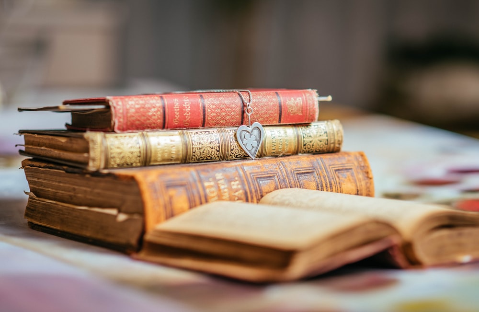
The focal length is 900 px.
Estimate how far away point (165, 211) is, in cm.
53.1
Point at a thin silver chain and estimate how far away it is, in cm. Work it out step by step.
Location: (221, 90)
Edges: (158, 93), (250, 103)
Apparent size = √((250 − 158)² + (103 − 93)²) = 93 px
Real size ≈ 6.2 cm
Distance from the camera = focal length × real size / apparent size = 900 × 6.2 / 93 = 60.0 cm
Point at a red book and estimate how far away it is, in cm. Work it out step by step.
Location: (191, 110)
Edges: (40, 108), (316, 106)
Apparent size = √((316 − 40)² + (108 − 106)²) = 276 px
Real size ≈ 17.8 cm
Distance from the camera = focal length × real size / apparent size = 900 × 17.8 / 276 = 58.0 cm
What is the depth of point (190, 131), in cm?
57.6
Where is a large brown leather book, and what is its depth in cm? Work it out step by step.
Location: (173, 192)
Edges: (27, 209), (369, 168)
Apparent size = √((369 − 27)² + (209 − 168)²) = 344 px
Real size ≈ 21.6 cm
Distance from the camera = focal length × real size / apparent size = 900 × 21.6 / 344 = 56.5 cm
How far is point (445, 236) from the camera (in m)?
0.521
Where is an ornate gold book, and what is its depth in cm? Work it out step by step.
Location: (175, 146)
Edges: (21, 151), (342, 139)
Apparent size = √((342 − 21)² + (151 − 139)²) = 321 px
Real size ≈ 20.4 cm
Distance from the camera = focal length × real size / apparent size = 900 × 20.4 / 321 = 57.2 cm
